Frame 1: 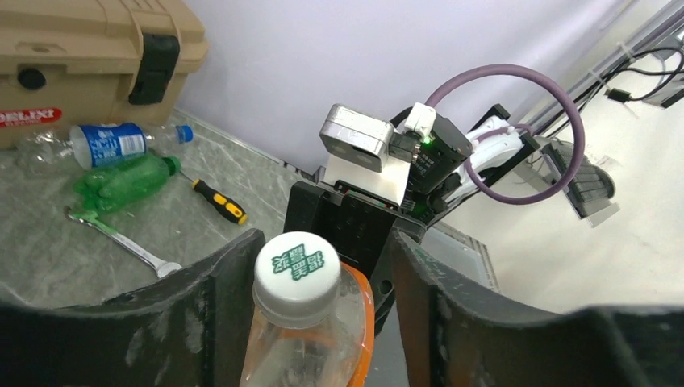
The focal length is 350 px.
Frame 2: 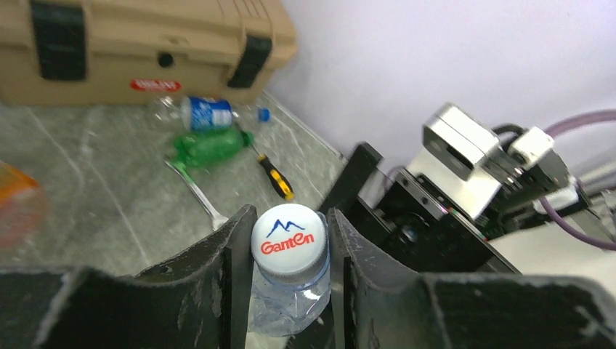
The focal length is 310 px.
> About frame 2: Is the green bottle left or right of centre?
left
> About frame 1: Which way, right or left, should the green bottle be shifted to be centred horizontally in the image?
right
